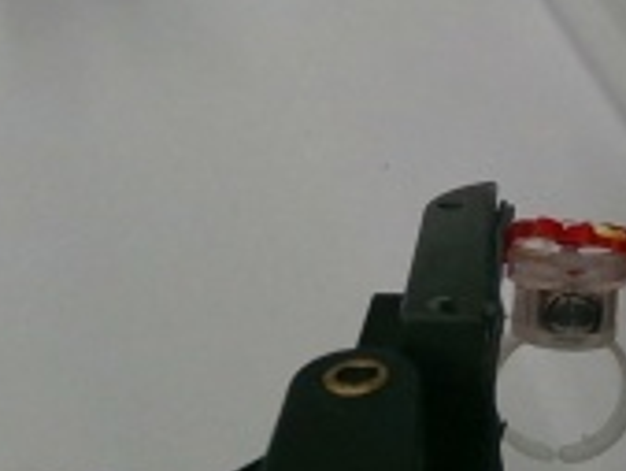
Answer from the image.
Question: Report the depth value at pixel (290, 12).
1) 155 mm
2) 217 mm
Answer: 2)

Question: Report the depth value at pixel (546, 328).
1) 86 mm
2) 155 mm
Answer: 1)

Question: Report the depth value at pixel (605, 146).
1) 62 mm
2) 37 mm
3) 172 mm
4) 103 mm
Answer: 3)

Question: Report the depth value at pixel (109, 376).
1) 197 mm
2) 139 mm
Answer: 1)

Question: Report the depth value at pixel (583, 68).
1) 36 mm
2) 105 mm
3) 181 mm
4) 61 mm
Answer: 3)

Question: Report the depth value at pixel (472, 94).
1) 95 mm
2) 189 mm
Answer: 2)

